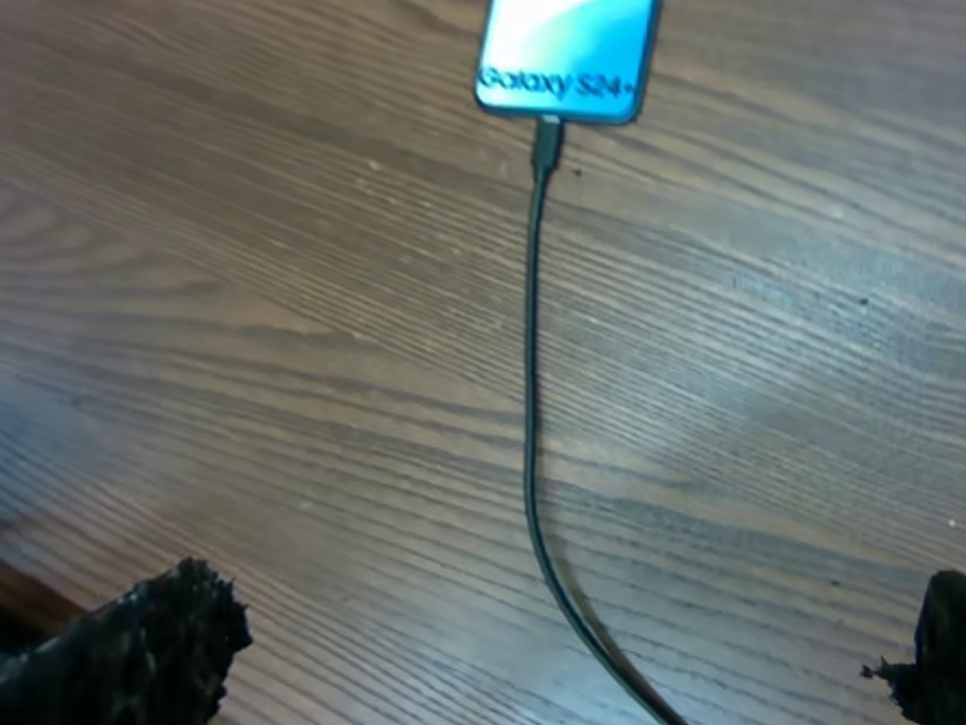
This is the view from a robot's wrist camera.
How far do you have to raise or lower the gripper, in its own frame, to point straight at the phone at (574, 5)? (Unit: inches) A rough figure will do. Go 3 in up.
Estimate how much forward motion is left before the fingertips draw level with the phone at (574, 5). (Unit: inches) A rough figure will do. Close to 10 in.
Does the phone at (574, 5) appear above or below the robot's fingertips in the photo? The phone at (574, 5) appears above the robot's fingertips in the photo.
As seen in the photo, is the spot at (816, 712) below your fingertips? Yes.
